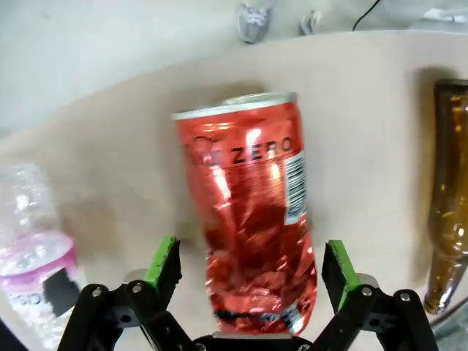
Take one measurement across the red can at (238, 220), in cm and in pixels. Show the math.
Physical span ≈ 4.8 cm
Opposite edges: (201, 228), (306, 207)
Span in the image = sqrt((306 - 201)^2 + (228 - 207)^2) = 107 px
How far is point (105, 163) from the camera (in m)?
0.14
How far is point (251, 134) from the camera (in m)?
0.10
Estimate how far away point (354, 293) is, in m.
0.09
